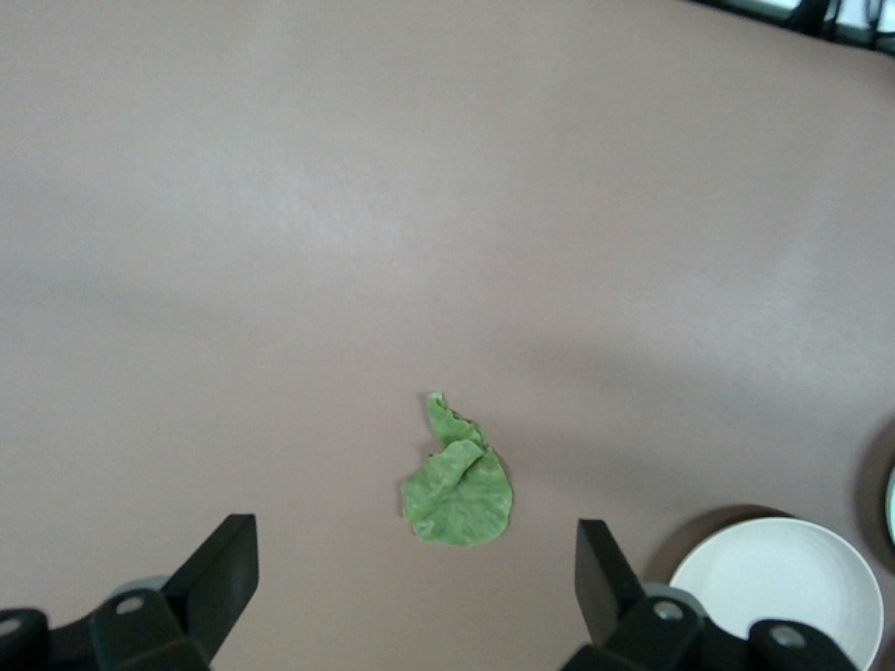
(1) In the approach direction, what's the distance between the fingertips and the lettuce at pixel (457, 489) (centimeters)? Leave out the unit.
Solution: 33.8
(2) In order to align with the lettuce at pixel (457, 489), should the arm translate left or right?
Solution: right
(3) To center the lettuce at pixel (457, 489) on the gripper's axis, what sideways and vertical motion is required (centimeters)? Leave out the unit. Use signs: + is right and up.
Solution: [1.5, -10.8]
